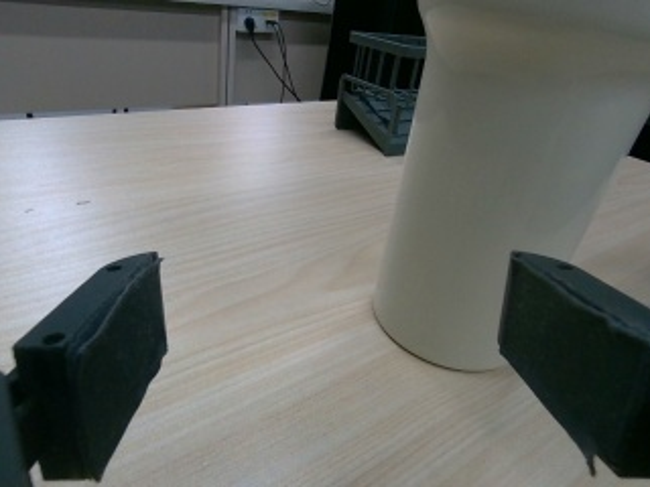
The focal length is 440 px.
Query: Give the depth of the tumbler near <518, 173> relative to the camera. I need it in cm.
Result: 15.7
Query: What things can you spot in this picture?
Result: A pale cylindrical container, a dark green rack, a wooden-topped table, two dark gripper fingers, a wall socket and cables.
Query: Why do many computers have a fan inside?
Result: The fan moves air through the computer to keep its parts from overheating.
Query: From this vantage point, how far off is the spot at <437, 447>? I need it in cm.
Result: 16.7
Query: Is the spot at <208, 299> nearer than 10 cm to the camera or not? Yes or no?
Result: No
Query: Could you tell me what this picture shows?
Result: Two dark gripper fingers reach over a light wood-grain tabletop towards a pale cylindrical container, with a dark green rack and a wall socket behind.
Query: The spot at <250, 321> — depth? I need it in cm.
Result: 21.0
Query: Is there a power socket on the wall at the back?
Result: Yes, there is.
